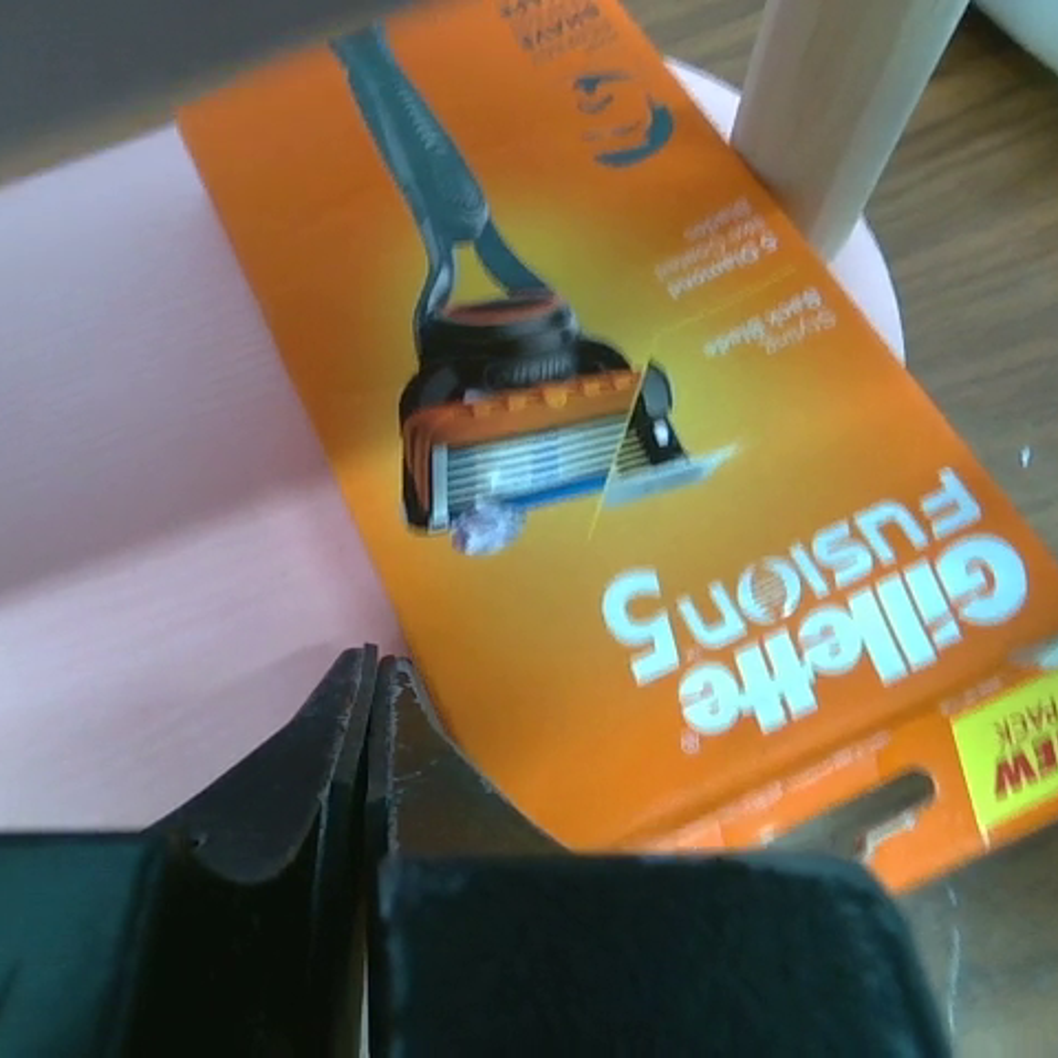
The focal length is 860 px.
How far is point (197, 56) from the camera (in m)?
0.255
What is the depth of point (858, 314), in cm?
15.4
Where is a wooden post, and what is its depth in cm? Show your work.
Pixel: (829, 113)
Edge pixels: (752, 56), (901, 132)
Size in pixels = sqrt((901 - 752)^2 + (132 - 56)^2) = 167 px
True size ≈ 3.0 cm
Distance from the camera = focal length * true size / size in pixels = 860 * 3.0 / 167 = 15.4 cm
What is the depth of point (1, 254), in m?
0.213
